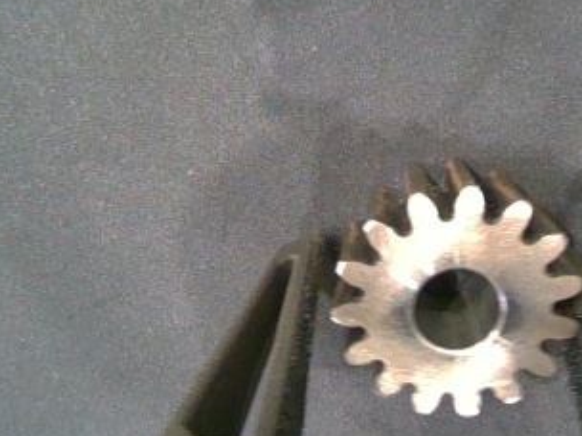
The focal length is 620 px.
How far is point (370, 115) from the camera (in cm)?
11.6
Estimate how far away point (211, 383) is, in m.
0.09
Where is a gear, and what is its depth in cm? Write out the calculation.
Pixel: (456, 295)
Opposite edges: (375, 383), (533, 209)
Span in the image = √((533 − 375)² + (383 − 209)²) = 235 px
Actual span ≈ 4.2 cm
Distance = focal length × actual span ÷ span in the image = 620 × 4.2 ÷ 235 = 11.1 cm
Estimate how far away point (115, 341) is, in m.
0.13
